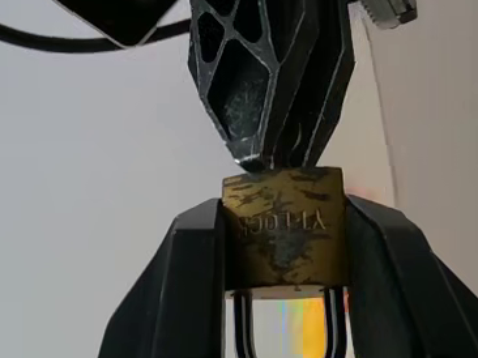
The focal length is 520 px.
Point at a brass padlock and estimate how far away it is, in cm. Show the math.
Location: (282, 238)
Edges: (282, 170), (286, 286)
Apparent size = sqrt((286 - 282)^2 + (286 - 170)^2) = 116 px
True size ≈ 2.1 cm
Distance from the camera = focal length * true size / apparent size = 520 * 2.1 / 116 = 9.4 cm
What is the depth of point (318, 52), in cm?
10.9
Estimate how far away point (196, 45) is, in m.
0.105
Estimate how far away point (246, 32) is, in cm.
9.9
